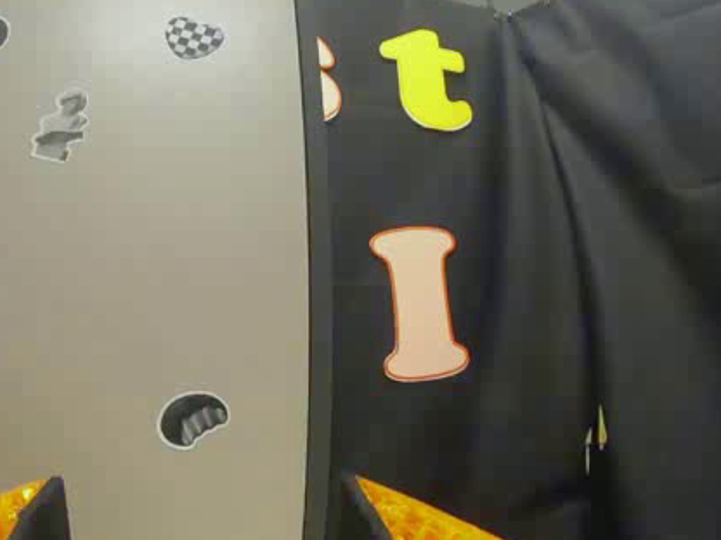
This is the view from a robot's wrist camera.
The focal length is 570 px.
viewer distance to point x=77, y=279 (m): 0.32
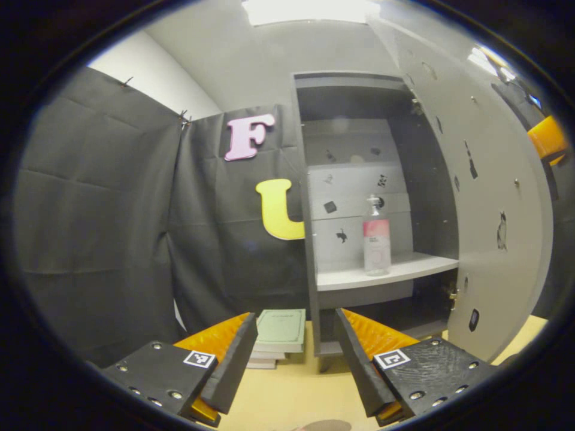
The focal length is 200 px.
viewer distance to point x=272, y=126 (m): 1.04
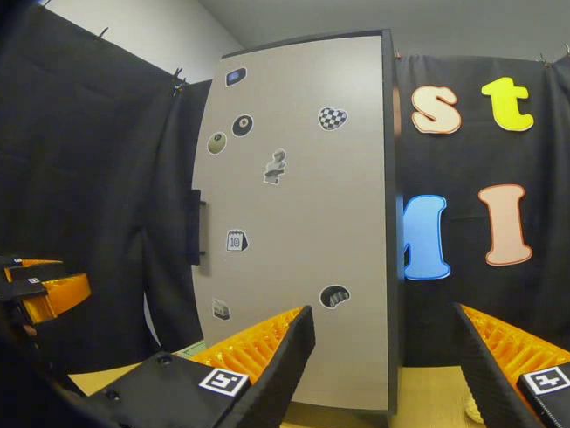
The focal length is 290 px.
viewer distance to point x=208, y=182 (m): 0.50
